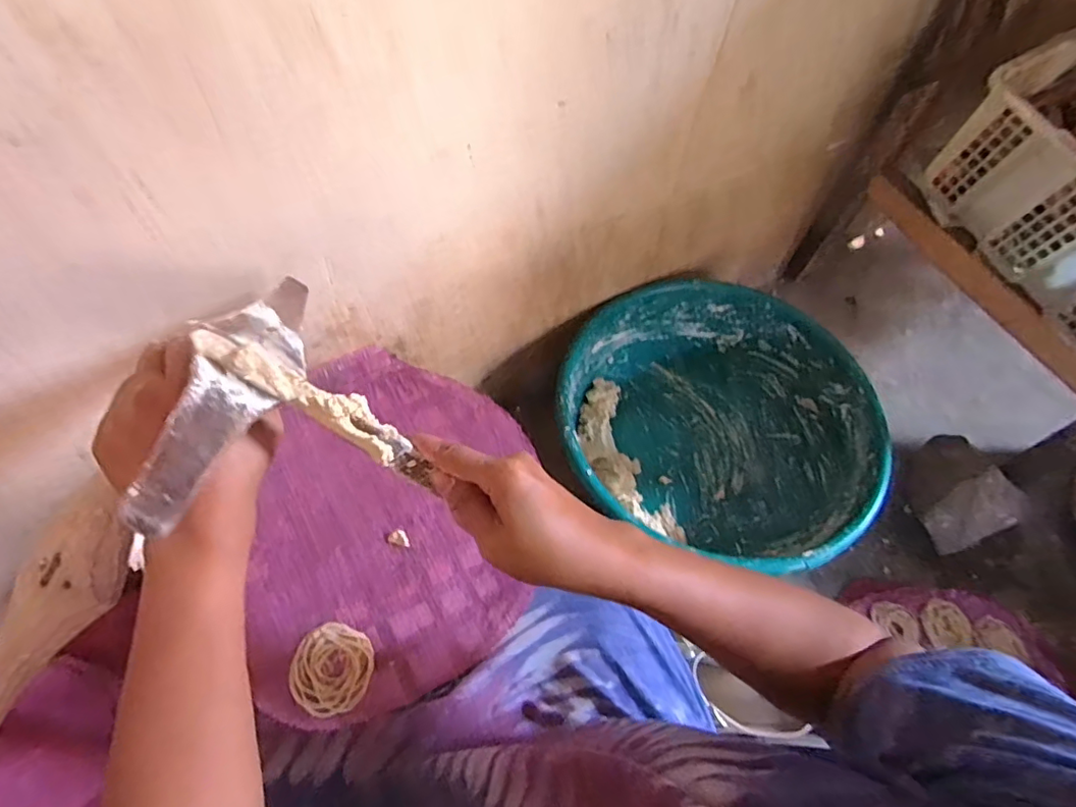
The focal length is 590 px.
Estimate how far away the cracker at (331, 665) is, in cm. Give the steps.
Opposite edges: (331, 621), (331, 718)
True size ≈ 8.5 cm
Apparent size = 718 - 621 = 97 px
Distance from the camera = focal length · true size / apparent size = 590 · 8.5 / 97 = 51.7 cm
